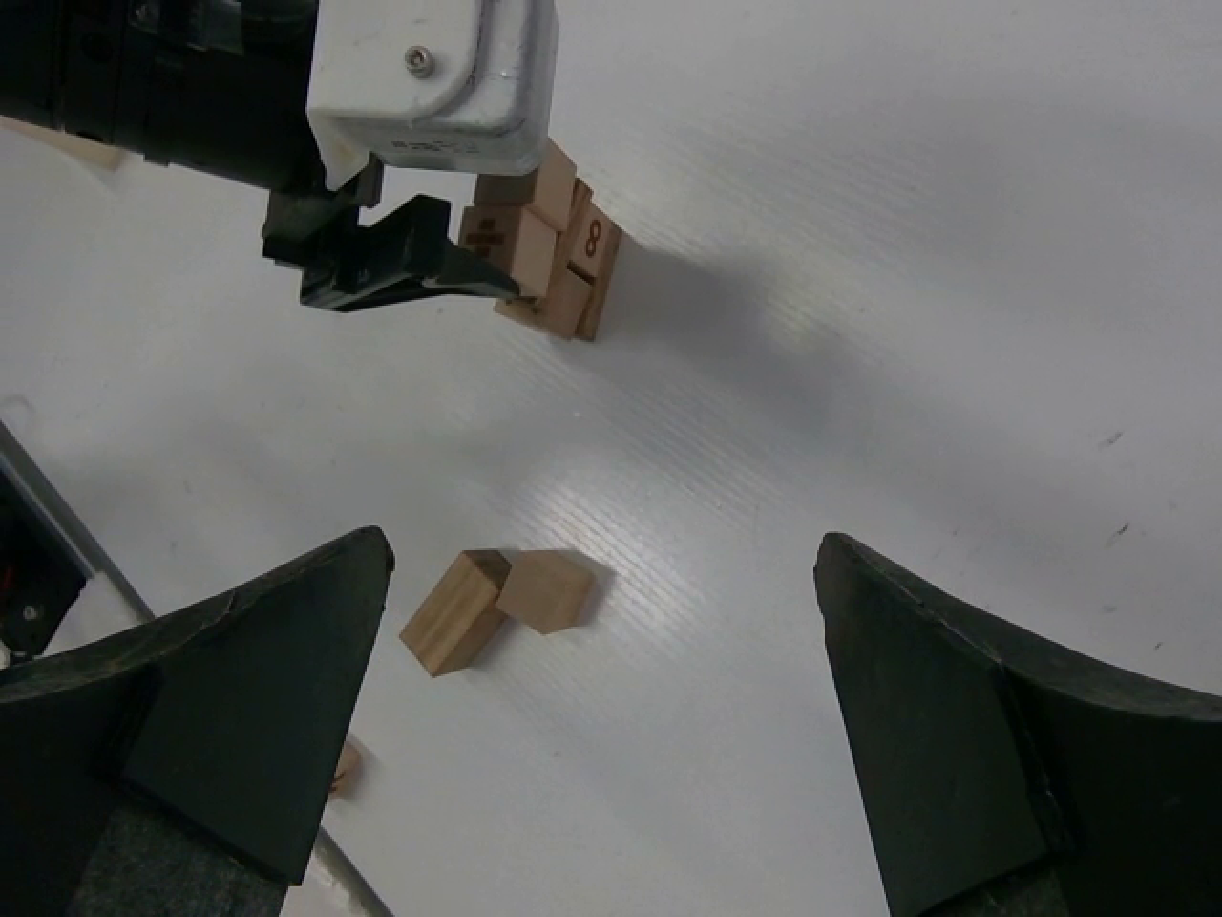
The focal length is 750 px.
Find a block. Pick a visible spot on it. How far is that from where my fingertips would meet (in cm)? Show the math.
Where the fingertips would meet: pixel (599, 547), depth ≈ 14.9 cm
Block: pixel (455, 621), depth ≈ 36.7 cm
Ahead = object depth − fingertip depth = 36.7 − 14.9 = 21.8 cm
Right of the fingertips ≈ -7.8 cm
Down from the fingertips ≈ 6.3 cm
Straight-line distance = √(ahead² + right² + down²) = √(21.8² + (-7.8)² + 6.3²) = 24.0 cm
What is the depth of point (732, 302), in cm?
35.7
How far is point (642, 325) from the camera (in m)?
0.374
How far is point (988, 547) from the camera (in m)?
0.305
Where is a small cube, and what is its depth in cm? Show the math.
Pixel: (506, 237)
Edges: (467, 207), (550, 271)
Size in pixels = √((550 − 467)² + (271 − 207)²) = 105 px
Physical size ≈ 4.2 cm
Depth = focal length × physical size ÷ size in pixels = 750 × 4.2 ÷ 105 = 30.0 cm
